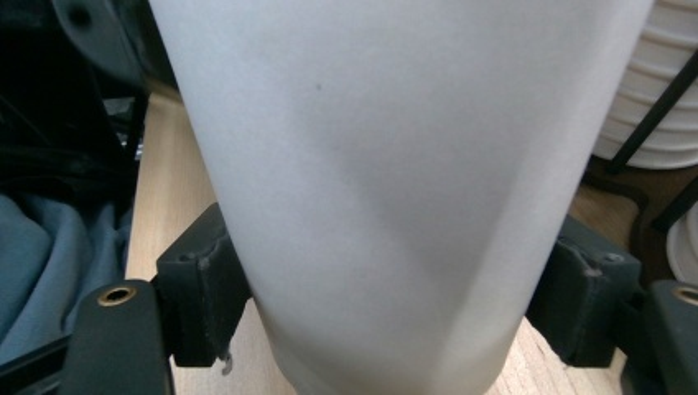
<question>Tell me the distance between the cup @ (387, 165) and the spot at pixel (50, 297).</question>
<answer>8.8in</answer>
